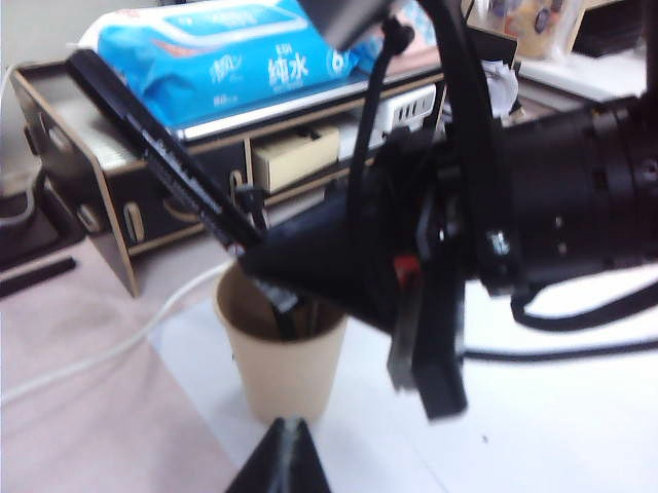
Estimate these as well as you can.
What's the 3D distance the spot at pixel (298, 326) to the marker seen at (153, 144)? 0.121 m
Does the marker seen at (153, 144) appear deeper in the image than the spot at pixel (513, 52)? no
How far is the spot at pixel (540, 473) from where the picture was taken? 0.270 m
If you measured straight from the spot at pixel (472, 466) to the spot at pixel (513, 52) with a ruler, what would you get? 0.467 m
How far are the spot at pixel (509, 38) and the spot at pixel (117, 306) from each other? 0.503 m
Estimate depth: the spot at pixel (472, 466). 0.271 m
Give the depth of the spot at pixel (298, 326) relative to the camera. 0.258 m
